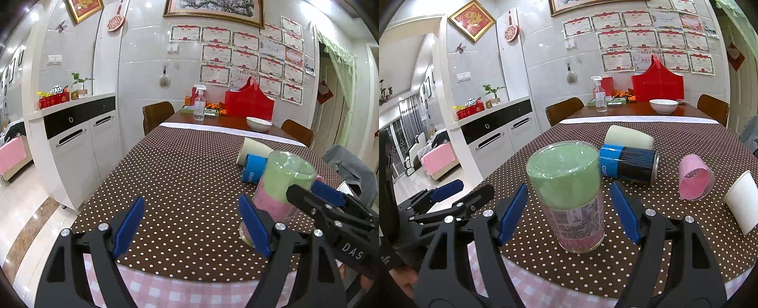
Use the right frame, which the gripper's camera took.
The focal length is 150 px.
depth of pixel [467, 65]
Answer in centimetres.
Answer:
107.6 cm
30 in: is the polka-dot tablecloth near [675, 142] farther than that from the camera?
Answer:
Nope
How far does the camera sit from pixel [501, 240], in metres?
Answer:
0.060 m
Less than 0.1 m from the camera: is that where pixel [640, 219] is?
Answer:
Yep
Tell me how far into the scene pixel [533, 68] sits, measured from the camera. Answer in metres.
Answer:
1.403 m
